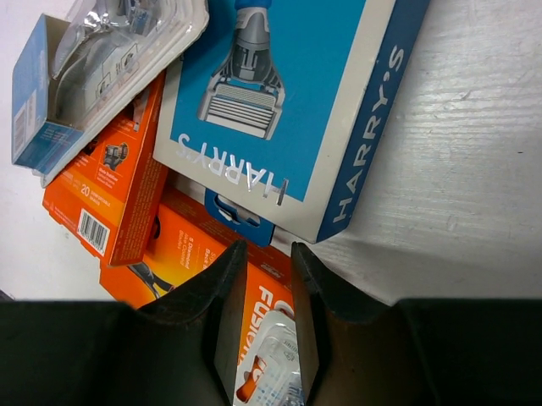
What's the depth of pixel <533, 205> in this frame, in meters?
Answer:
0.121 meters.
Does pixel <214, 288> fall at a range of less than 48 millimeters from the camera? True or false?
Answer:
False.
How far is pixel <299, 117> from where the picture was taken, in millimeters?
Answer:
135 millimeters.
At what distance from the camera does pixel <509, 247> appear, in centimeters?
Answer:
12.7 centimeters.
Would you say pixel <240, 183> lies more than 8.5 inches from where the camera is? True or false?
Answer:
False.
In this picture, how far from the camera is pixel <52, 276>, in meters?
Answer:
0.391 meters.
